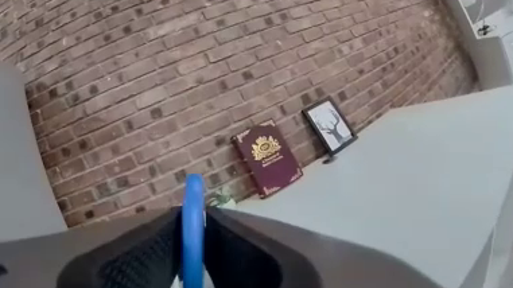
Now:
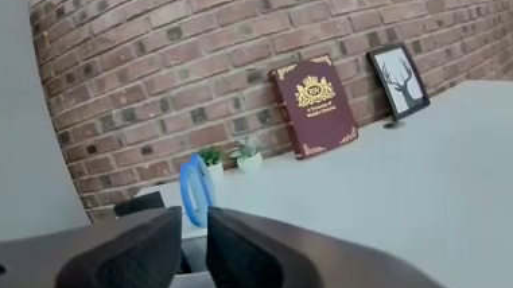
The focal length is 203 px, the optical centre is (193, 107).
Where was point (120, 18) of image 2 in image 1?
[110, 101]
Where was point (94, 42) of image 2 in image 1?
[88, 121]
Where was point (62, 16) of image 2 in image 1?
[55, 97]
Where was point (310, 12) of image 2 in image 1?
[256, 88]
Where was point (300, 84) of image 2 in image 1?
[254, 143]
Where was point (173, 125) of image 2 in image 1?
[160, 187]
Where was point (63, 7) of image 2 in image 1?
[56, 88]
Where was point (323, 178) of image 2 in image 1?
[280, 208]
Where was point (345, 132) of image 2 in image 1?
[292, 173]
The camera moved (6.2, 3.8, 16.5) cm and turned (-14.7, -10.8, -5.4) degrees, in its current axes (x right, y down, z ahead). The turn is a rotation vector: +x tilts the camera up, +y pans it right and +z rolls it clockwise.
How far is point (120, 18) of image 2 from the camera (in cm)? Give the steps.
In image 1: (110, 101)
Lens distortion: too large to triangulate
Estimated depth ≈ 56.7 cm
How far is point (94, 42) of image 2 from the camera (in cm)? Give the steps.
In image 1: (88, 121)
Lens distortion: too large to triangulate
Estimated depth ≈ 58.6 cm
